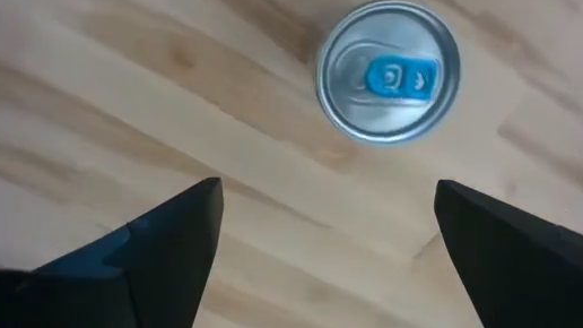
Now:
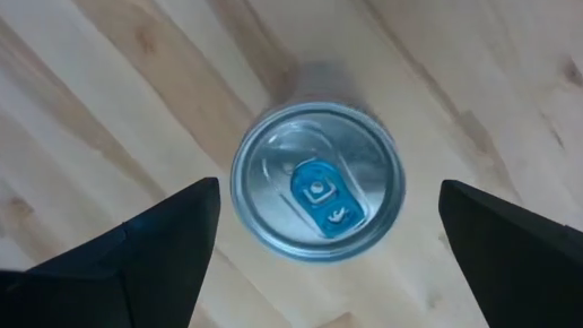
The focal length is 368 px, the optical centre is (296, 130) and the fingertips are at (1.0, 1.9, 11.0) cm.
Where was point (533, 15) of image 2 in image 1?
out of view
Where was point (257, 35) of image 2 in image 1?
[273, 14]
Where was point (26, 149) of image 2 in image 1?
[116, 192]
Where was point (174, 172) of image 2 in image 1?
[252, 166]
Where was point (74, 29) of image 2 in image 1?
[119, 73]
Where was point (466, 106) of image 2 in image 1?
[479, 7]
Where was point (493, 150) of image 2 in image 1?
[517, 36]
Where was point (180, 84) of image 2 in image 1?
[226, 84]
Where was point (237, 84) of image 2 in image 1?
[273, 64]
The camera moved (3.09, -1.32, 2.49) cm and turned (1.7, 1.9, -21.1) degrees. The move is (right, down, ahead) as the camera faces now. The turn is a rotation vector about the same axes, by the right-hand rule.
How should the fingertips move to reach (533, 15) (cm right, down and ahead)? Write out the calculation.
Same point in image 1: out of view, so can't triangulate
Estimated depth ≈ 21.8 cm
Right of the camera ≈ 14.3 cm
Down from the camera ≈ -6.9 cm
Offset = (right, down, depth) − fingertips = (14.3, -6.9, 21.8) − (1.0, 1.9, 11.0) = (13.3, -8.8, 10.8) cm
Would closing now pinch that exact spot? no
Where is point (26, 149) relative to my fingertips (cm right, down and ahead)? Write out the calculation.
Same point in image 1: (116, 192)
Lens distortion: small
Without the rotation = (116, 192) rotated by (-1.7, -1.9, 21.1) degrees = (88, 131)
Parallax in x = 88 − 26 = 62 px
Pixels from centre = 88 − 296 = -208 px
Depth = (focal length × move right − pixels from centre × move ahead) / parallax = (368 × 3.09 − (-208) × 2.49) / 62 = (1137.12 − (-517.92)) / 62 = 1655.04 / 62 = 26.7 cm
Right of the camera ≈ -19.9 cm
Down from the camera ≈ 1.4 cm
Offset = (right, down, depth) − fingertips = (-19.9, 1.4, 26.7) − (1.0, 1.9, 11.0) = (-20.9, -0.5, 15.7) cm
Would closing now pinch that exact spot? no
